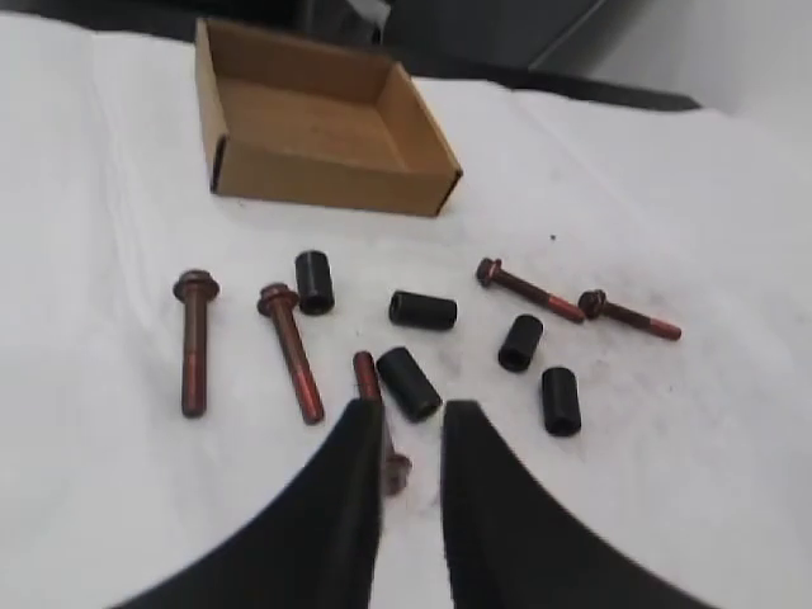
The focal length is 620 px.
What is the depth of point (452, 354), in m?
0.328
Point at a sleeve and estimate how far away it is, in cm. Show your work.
Position in the image: (409, 382)
Opposite edges: (386, 352), (429, 416)
Size in the image = sqrt((429 - 386)^2 + (416 - 352)^2) = 77 px
True size: about 3.6 cm
Depth = focal length * true size / size in the image = 620 * 3.6 / 77 = 29.0 cm
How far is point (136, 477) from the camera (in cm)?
22.4
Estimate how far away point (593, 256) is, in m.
0.455
